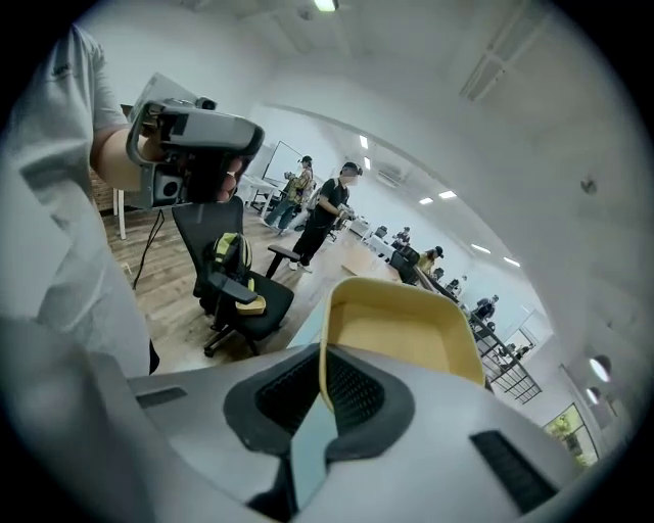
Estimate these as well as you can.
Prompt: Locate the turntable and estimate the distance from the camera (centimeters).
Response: I can't find the turntable in this picture.

